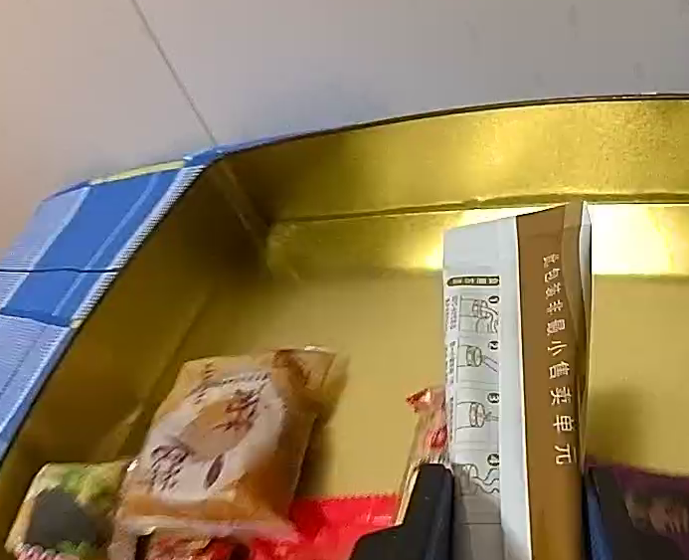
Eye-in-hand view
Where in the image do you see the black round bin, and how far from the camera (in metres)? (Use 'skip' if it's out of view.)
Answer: skip
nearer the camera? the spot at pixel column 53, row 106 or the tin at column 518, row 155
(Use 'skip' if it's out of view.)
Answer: tin at column 518, row 155
